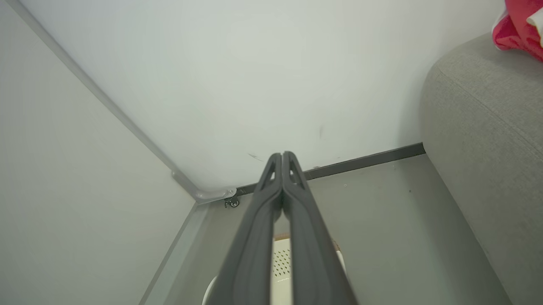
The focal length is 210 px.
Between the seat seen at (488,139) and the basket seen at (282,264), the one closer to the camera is the seat.
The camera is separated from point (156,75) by 24.6 in.
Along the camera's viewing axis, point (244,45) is 20.8 in out.
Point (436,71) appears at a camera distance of 15.9 in.
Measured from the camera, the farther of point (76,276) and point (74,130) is point (74,130).
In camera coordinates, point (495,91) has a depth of 10.7 in.
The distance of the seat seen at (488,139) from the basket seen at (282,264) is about 18.8 in.
